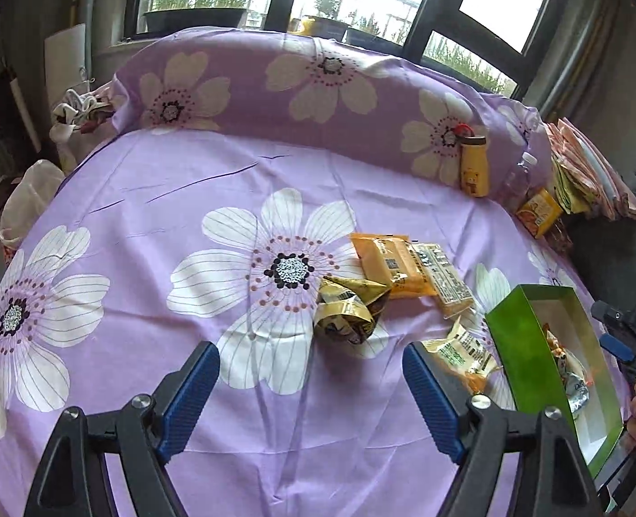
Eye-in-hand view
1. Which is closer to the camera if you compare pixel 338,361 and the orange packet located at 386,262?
pixel 338,361
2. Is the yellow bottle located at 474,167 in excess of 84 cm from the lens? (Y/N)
N
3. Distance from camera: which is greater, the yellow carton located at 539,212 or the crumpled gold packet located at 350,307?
the yellow carton
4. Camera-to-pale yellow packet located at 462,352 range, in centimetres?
24.3 cm
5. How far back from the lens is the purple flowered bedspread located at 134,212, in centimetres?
27.9 cm
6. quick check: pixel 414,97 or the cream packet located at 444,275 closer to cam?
the cream packet located at 444,275
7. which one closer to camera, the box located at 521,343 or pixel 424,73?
the box located at 521,343
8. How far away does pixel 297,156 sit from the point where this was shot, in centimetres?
44.7 cm
